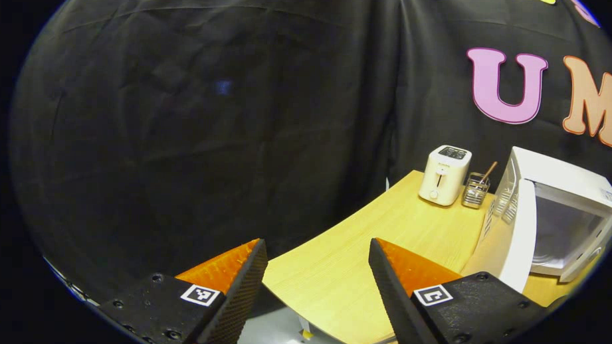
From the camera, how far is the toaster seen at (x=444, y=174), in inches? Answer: 20.0 inches
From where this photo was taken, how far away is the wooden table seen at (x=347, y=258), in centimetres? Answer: 40.3 centimetres
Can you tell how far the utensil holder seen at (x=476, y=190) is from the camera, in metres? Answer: 0.499 metres
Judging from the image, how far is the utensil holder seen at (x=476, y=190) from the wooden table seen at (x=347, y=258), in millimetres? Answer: 464 millimetres
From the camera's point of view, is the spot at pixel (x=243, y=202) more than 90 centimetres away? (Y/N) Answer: N
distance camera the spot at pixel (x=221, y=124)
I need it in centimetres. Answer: 42.4 centimetres
